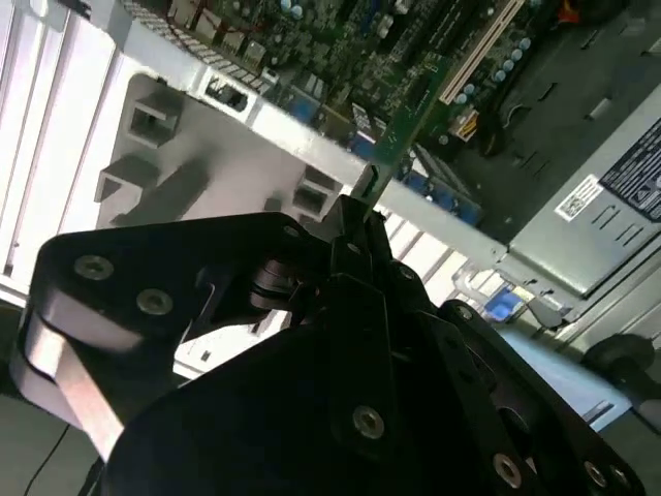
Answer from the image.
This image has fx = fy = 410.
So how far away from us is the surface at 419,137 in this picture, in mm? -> 353
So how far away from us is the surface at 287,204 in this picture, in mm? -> 397
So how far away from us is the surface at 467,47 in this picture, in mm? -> 317
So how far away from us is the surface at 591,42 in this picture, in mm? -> 261
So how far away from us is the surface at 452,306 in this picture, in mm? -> 123
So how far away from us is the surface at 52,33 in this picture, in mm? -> 336
